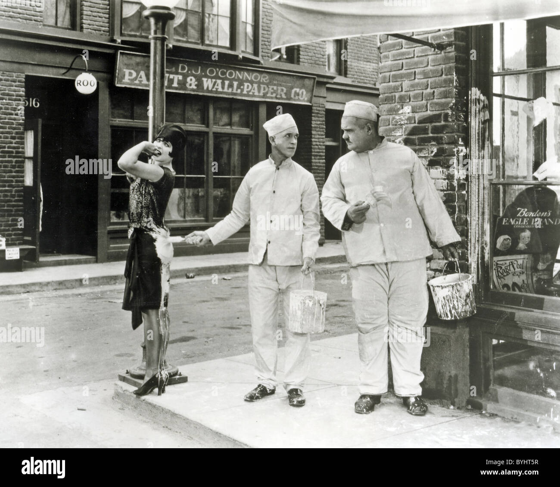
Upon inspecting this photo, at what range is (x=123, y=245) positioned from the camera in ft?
47.4

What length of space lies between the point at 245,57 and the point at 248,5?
150 centimetres

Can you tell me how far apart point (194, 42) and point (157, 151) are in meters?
11.0

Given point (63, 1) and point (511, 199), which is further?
point (63, 1)

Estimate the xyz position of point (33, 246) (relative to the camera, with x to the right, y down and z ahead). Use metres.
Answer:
(-4.73, 0.05, 12.86)

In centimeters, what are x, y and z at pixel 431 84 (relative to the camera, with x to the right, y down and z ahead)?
(114, -119, 504)

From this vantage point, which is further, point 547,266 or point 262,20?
point 262,20

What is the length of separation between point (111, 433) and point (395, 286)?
88.5 inches

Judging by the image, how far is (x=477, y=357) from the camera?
4.85 m

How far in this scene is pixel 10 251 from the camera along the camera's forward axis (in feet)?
40.4

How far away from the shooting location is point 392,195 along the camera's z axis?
4695mm

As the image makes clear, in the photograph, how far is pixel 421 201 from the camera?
473 centimetres

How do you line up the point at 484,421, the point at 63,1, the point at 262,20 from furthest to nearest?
the point at 262,20, the point at 63,1, the point at 484,421

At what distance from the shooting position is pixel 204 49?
15.2 metres

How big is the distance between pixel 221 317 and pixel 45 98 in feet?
24.3

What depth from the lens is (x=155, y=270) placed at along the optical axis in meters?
5.18

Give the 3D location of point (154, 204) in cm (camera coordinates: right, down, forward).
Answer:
(-96, -30, 516)

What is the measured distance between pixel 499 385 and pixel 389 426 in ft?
3.17

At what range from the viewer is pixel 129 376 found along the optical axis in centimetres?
554

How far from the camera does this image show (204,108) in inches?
634

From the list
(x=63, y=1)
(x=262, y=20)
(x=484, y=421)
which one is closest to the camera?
(x=484, y=421)

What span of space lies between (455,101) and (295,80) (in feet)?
42.5
